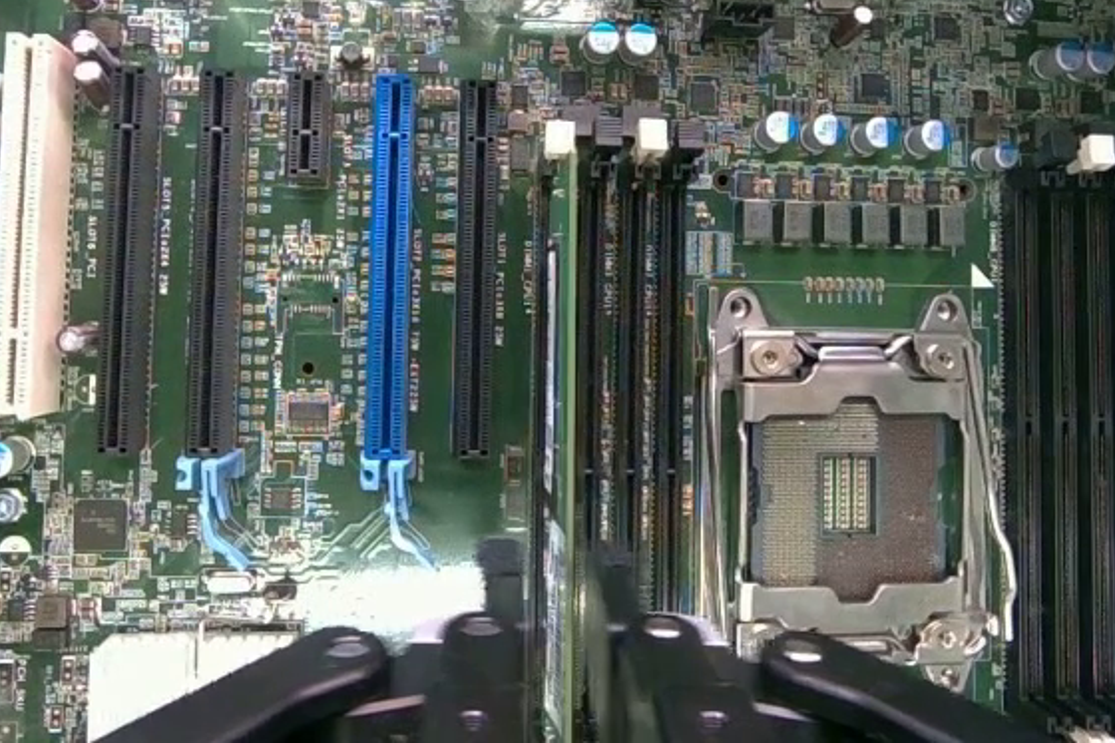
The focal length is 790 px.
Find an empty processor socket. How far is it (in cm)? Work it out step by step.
Location: (849, 485)
Opposite edges: (698, 471), (991, 482)
Size in the image = √((991 - 698)² + (482 - 471)²) = 293 px
Physical size ≈ 7.8 cm
Distance from the camera = focal length × physical size / size in the image = 790 × 7.8 / 293 = 21.0 cm
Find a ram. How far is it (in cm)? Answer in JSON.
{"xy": [558, 447], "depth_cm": 17.4}
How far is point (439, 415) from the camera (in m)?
0.192
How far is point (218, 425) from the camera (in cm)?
18.1
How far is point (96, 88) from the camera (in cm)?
18.1
